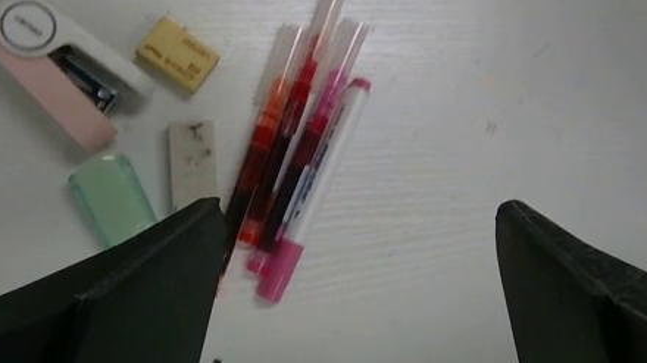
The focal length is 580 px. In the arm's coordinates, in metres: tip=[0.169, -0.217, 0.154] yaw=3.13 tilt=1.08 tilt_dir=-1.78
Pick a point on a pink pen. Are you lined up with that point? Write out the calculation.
Pink pen: at (352, 33)
Spot straight below the gripper: (268, 222)
Error right in the image ≈ 0.042 m
Error up in the image ≈ 0.101 m
Image right, in the arm's axes = (cos(yaw), sin(yaw)) = (cos(3.13), sin(3.13)) = (-1.000, 0.012)
Image up, in the arm's axes = (-sin(yaw), cos(yaw)) = (-0.012, -1.000)
Move = error right · image right + error up · image up = 0.042 · (-1.000, 0.012) + 0.101 · (-0.012, -1.000) = (-0.043, -0.100) m
Target = tip + move = (0.169, -0.217) + (-0.043, -0.100) = (0.126, -0.317) m
Length of the move = √((-0.043)² + (-0.100)²) = 0.109 m
Lined up (within 0.02 m)? 0.109 ≥ 0.02, so no
